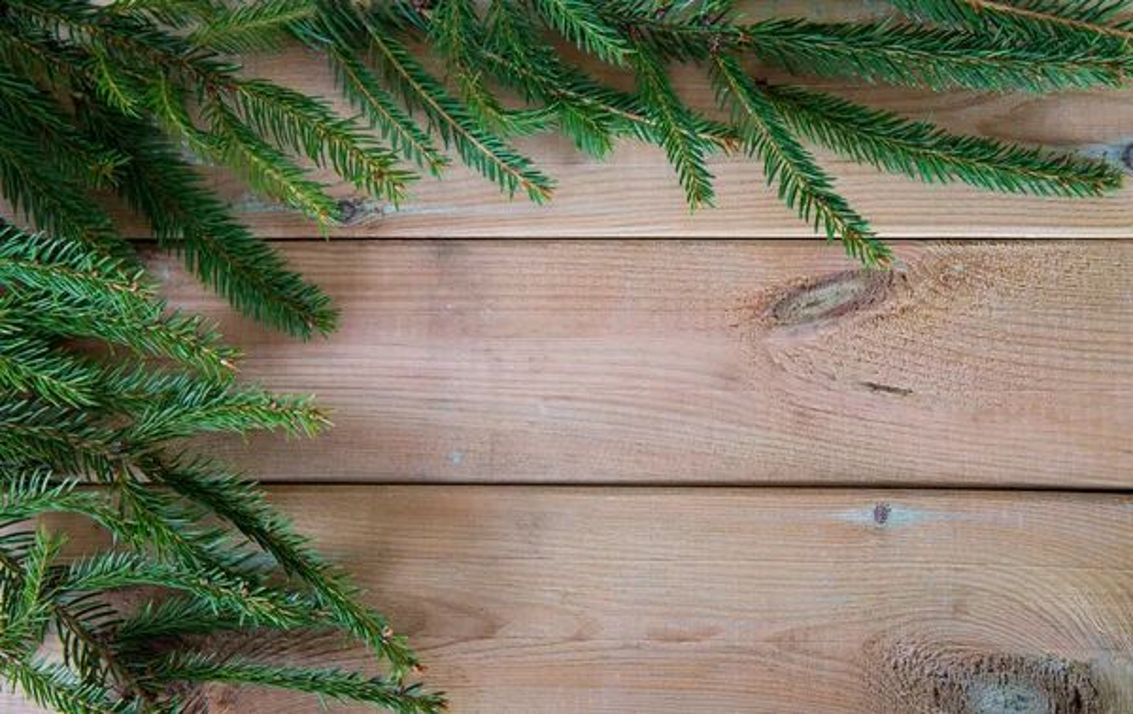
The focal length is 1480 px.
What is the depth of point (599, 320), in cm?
64.1
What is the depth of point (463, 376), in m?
0.64
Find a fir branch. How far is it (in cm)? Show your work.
Position in the image: (937, 150)
Endpoints: (763, 89), (1115, 187)
Apparent size = sqrt((1115 - 763)^2 + (187 - 89)^2) = 365 px
Real size ≈ 14.8 cm
Distance = focal length * real size / apparent size = 1480 * 14.8 / 365 = 60.0 cm
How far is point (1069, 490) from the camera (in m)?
0.63
